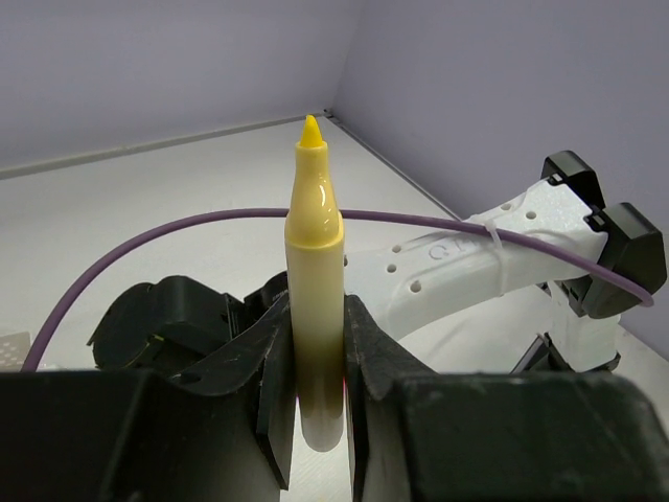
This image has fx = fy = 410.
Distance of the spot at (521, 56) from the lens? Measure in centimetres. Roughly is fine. 75 cm
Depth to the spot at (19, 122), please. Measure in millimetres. 612 mm
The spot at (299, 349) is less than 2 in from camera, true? nope
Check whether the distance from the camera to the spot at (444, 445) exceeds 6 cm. nope
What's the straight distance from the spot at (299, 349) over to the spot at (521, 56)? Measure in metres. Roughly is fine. 0.84 m
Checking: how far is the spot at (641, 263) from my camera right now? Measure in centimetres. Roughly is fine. 28 cm
